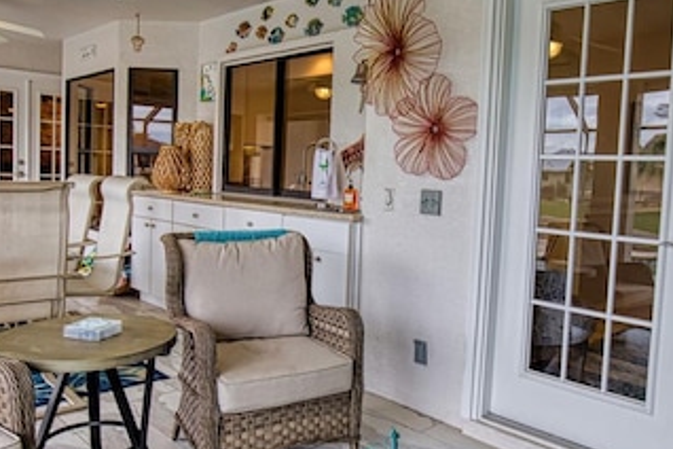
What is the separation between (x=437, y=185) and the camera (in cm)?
318

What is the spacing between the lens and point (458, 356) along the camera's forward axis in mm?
3132

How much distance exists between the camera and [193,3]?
5177 mm

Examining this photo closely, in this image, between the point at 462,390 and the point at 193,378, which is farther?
the point at 462,390

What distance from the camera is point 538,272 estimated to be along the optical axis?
2902 millimetres

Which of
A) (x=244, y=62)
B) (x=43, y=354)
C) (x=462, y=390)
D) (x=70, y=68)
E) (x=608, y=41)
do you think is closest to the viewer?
(x=43, y=354)

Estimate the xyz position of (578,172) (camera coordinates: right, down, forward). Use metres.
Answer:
(1.07, -0.23, 2.73)

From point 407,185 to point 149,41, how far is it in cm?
369

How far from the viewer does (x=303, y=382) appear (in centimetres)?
251

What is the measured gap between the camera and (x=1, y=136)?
7654mm

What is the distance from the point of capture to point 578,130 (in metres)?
2.72

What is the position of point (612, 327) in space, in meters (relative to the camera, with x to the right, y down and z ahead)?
(1.17, 0.43, 2.64)

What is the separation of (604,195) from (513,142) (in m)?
0.50

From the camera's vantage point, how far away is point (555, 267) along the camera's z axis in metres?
2.84

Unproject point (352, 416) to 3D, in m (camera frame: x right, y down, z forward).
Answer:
(0.07, 0.82, 2.71)

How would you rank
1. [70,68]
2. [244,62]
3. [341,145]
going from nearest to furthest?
[341,145]
[244,62]
[70,68]

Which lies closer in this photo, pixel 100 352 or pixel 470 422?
pixel 100 352

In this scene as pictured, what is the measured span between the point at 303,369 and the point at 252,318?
0.43 metres

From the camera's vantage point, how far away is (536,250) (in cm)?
290

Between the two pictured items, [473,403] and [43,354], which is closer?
[43,354]

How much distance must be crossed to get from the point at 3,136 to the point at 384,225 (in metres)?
6.03

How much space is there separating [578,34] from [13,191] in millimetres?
2925

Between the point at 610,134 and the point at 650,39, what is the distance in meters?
0.41
